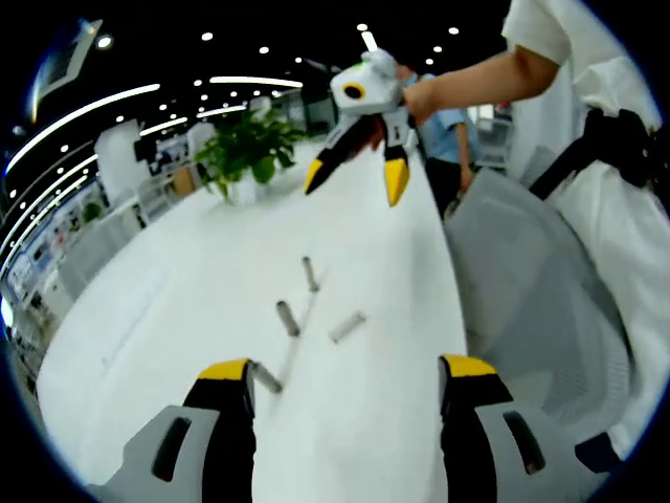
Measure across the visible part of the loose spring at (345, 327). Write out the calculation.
Real span ≈ 5.2 cm
Endpoints: (331, 339), (363, 313)
Apparent span = √((363 − 331)² + (339 − 313)²) = 41 px
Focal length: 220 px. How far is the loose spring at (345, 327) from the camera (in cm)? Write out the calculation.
Distance from the camera = focal length × real span / apparent span = 220 × 5.2 / 41 = 27.9 cm
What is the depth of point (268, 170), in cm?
61.1
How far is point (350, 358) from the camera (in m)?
0.23
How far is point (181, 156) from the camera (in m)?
4.05
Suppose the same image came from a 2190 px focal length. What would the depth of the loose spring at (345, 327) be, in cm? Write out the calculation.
Distance from the camera = focal length × real span / apparent span = 2190 × 5.2 / 41 = 277.8 cm
